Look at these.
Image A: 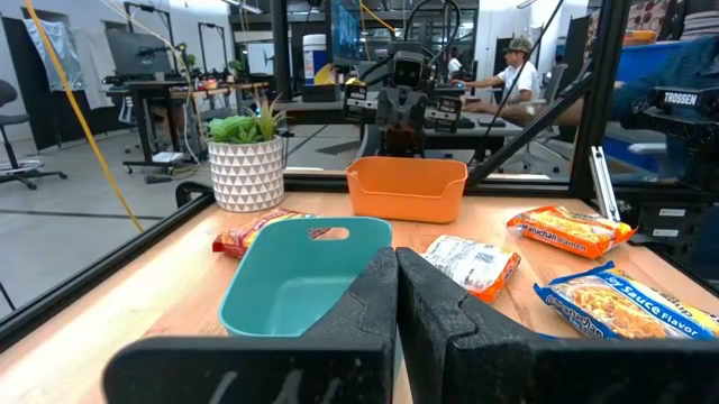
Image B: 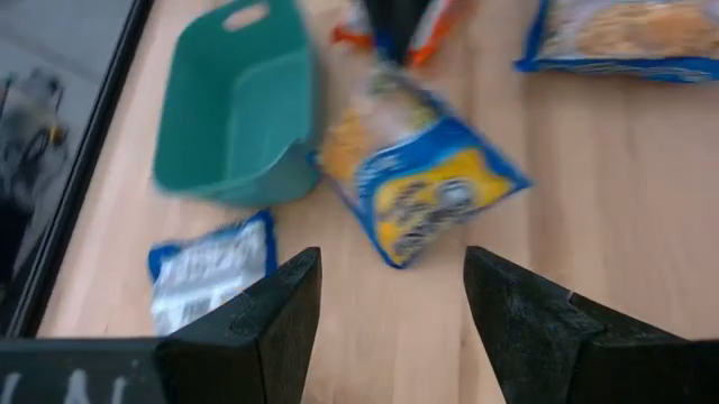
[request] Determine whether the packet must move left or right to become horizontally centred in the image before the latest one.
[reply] Left
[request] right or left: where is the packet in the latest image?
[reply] Left
